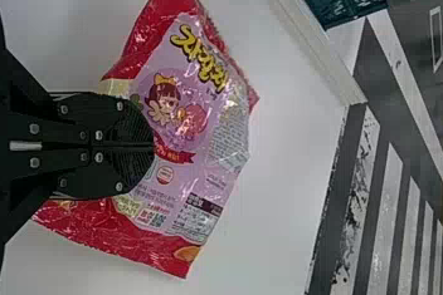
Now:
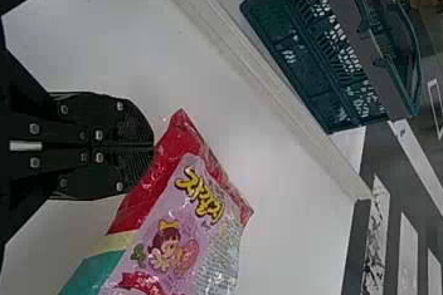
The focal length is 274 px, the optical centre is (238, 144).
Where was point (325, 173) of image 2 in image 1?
[316, 73]
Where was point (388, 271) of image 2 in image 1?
[371, 196]
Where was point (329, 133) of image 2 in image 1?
[322, 30]
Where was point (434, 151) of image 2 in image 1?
[428, 85]
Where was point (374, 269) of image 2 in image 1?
[359, 193]
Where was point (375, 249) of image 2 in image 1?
[362, 176]
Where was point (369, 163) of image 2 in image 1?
hidden
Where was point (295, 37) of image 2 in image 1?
out of view
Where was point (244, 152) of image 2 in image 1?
[230, 35]
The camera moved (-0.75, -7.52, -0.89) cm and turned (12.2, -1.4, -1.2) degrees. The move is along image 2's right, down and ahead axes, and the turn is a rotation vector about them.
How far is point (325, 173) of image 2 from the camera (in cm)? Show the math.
Match in image 1: (316, 73)
Lens distortion: small
Without the rotation = (316, 73) rotated by (-12.2, 1.4, 1.2) degrees = (322, 134)
Disparity in y = 134 - 173 = -39 px
Pixels from centre = 134 - 144 = -10 px
Depth = (focal length * move down - pixels from centre * move ahead) / disparity = (274 * (-7.52) - (-10) * (-0.89)) / (-39) = (-2060.48 - 8.9) / (-39) = -2069.38 / (-39) = 53.1 cm
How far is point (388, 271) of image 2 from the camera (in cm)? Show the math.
Match in image 1: (371, 196)
Lens distortion: small
Without the rotation = (371, 196) rotated by (-12.2, 1.4, 1.2) degrees = (387, 264)
Disparity in y = 264 - 271 = -7 px, too small to triangulate
Depth by eye: about 243.2 cm
